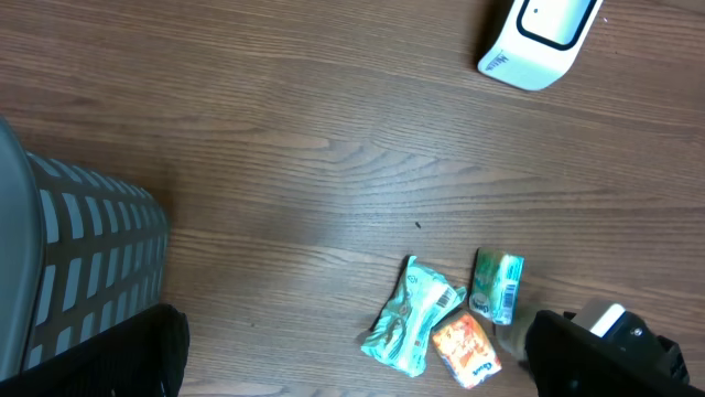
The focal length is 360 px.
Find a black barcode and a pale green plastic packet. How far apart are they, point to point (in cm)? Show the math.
Black barcode: pixel (510, 290), depth ≈ 38.6 cm
Pale green plastic packet: pixel (424, 299), depth ≈ 39.5 cm
Difference in the image plane ≈ 9.2 cm
Depth difference = 39.5 − 38.6 = 0.9 cm
Distance = √(difference in the image plane² + depth difference²) = √(9.2² + 0.9²) = 9.2 cm
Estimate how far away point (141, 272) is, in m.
0.293
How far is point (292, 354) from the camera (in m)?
0.405
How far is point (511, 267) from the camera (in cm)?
38.5
